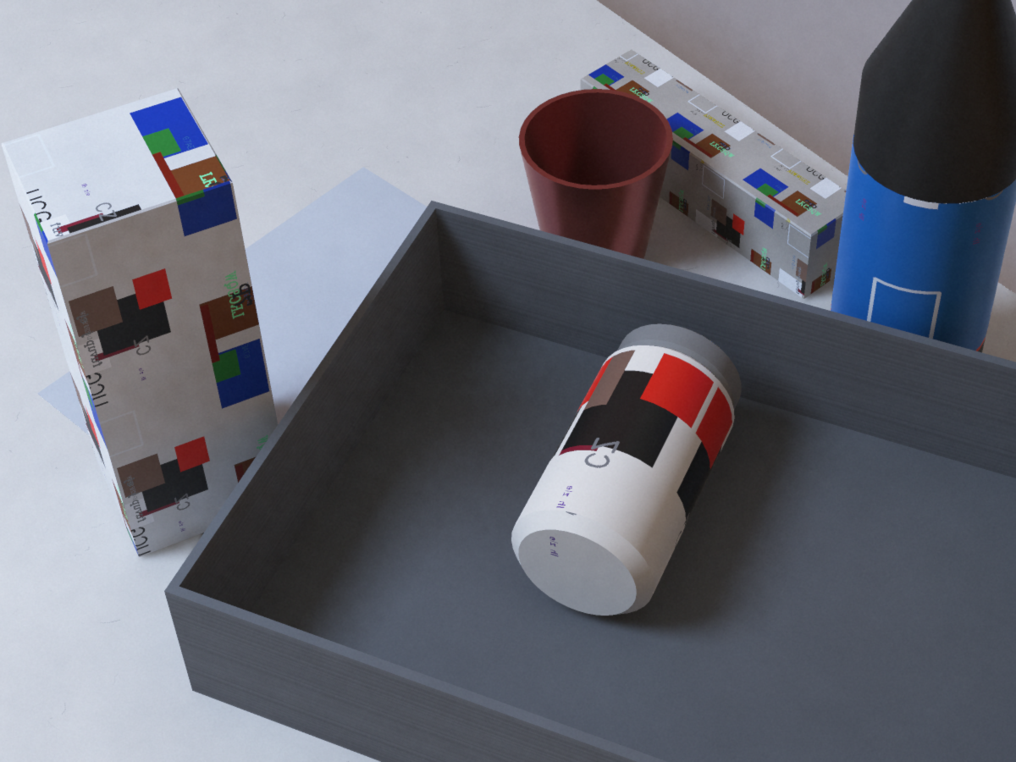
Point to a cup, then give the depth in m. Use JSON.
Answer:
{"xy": [597, 155], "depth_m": 1.019}

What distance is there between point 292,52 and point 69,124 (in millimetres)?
376

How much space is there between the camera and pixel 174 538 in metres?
0.90

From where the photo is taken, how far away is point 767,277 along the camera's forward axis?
1.01 m

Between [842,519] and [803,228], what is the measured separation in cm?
16.1

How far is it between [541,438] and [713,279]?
0.12 m

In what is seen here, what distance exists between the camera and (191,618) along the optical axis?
0.79 meters

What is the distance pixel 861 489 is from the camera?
0.90 metres

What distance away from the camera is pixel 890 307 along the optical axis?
0.88m

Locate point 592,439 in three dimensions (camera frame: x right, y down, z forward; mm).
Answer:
(38, 26, 843)

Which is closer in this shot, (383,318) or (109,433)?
(109,433)

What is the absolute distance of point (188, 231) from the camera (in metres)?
0.77

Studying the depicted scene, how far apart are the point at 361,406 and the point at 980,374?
0.966 ft

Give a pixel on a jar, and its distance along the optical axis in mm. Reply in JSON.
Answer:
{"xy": [628, 472], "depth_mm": 829}

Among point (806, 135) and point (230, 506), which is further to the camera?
point (806, 135)

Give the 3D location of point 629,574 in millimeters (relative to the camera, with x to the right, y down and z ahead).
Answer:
(53, 84, 817)

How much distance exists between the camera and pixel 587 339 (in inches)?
37.91

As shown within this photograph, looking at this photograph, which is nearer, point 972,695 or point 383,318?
point 972,695

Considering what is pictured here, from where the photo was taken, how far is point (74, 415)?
0.96 metres
